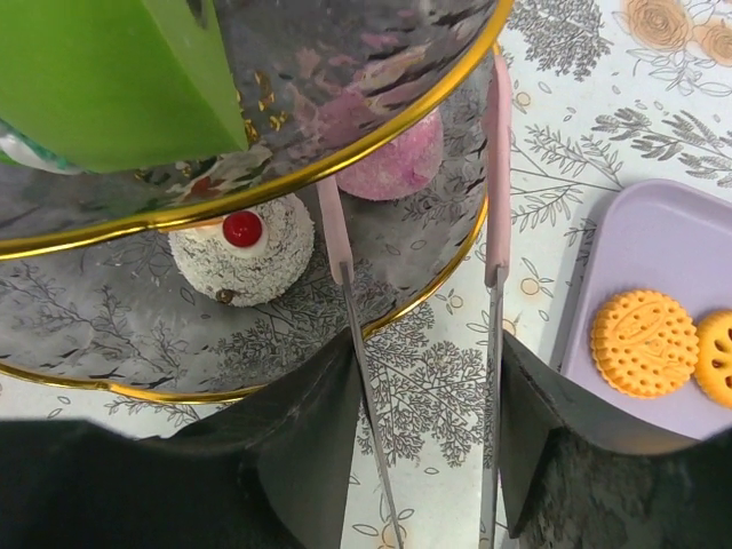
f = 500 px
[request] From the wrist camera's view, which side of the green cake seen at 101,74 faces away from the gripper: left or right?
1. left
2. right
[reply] 1
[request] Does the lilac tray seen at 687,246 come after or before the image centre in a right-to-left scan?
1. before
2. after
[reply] 1
